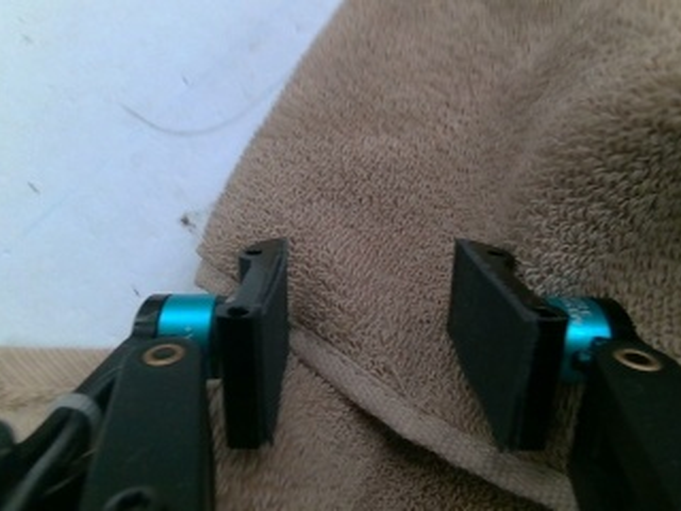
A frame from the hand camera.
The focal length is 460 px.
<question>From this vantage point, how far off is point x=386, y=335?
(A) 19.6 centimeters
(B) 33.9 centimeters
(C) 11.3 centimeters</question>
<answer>(C) 11.3 centimeters</answer>
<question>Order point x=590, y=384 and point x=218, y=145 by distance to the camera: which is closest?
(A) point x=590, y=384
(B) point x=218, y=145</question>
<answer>(A) point x=590, y=384</answer>
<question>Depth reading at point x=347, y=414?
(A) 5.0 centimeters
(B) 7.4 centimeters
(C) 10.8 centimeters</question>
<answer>(C) 10.8 centimeters</answer>
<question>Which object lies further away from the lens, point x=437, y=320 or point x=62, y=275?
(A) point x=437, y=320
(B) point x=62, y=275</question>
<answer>(B) point x=62, y=275</answer>
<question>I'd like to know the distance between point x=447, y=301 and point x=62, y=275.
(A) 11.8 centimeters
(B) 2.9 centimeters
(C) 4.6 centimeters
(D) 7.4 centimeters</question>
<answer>(A) 11.8 centimeters</answer>
